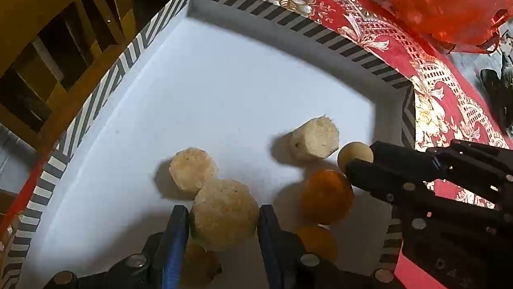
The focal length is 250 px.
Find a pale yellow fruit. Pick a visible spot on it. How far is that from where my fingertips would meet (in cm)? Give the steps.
Where the fingertips would meet: pixel (222, 212), depth ≈ 13.1 cm
Pale yellow fruit: pixel (224, 210), depth ≈ 11.0 cm
Forward = object depth - fingertip depth = 11.0 - 13.1 = -2.1 cm
Right of the fingertips ≈ 0.1 cm
Down from the fingertips ≈ -0.6 cm
Straight-line distance = √(forward² + right² + down²) = √((-2.1)² + 0.1² + (-0.6)²) = 2.2 cm
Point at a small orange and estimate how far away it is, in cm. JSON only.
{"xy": [328, 194], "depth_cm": 14.0}
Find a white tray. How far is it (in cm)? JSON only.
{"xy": [224, 81], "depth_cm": 19.2}
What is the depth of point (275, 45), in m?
0.210
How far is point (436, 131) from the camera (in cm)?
21.0
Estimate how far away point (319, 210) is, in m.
0.141
